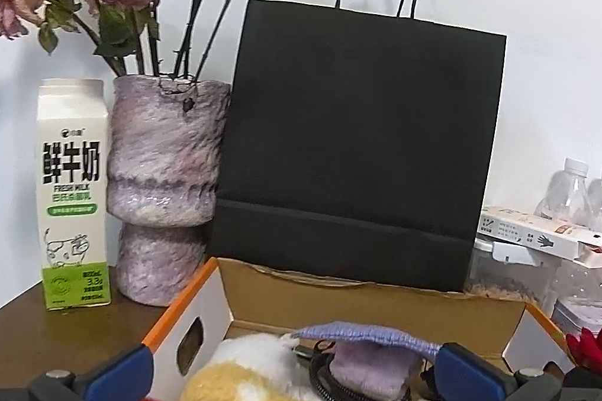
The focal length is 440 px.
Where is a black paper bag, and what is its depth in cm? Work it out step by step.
Location: (361, 125)
Endpoints: (225, 127), (488, 163)
Apparent size = sqrt((488 - 225)^2 + (163 - 127)^2) = 265 px
Physical size: about 25.0 cm
Distance = focal length * physical size / apparent size = 440 * 25.0 / 265 = 41.5 cm
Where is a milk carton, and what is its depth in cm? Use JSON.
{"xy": [71, 109], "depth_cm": 37.6}
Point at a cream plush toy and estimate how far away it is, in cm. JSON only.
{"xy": [253, 379], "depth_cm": 25.9}
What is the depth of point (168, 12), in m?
0.48
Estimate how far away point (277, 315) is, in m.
0.44
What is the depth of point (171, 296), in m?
0.46
